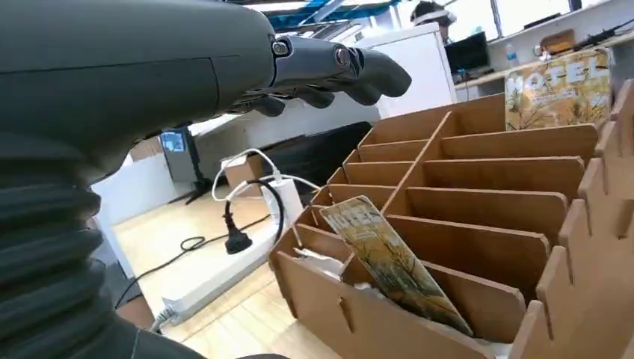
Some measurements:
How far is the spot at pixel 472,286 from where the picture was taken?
Maybe 134 mm.

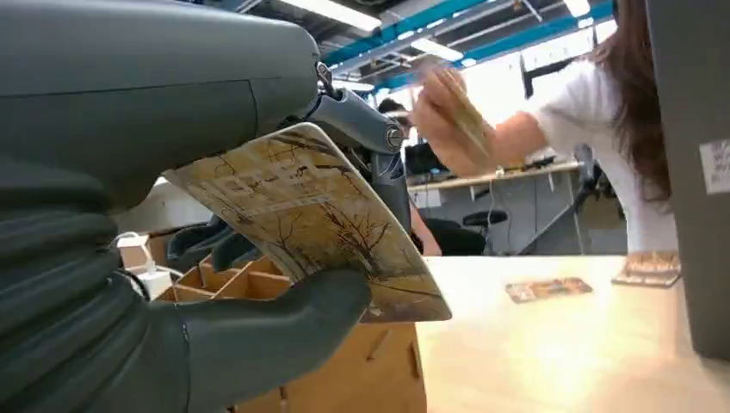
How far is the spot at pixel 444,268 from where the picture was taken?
Maybe 610 mm.

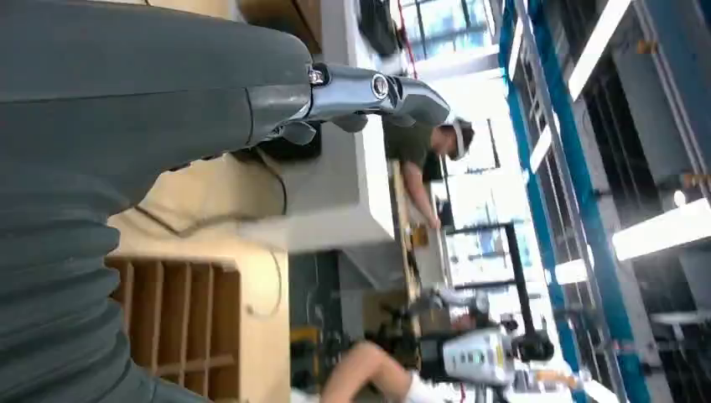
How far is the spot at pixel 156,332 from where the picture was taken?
Maybe 344 mm.

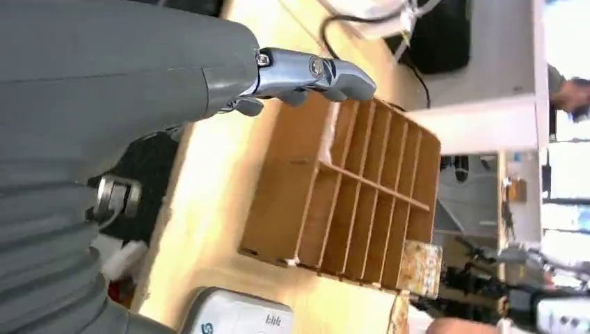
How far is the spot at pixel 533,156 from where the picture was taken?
Maybe 2292 mm.

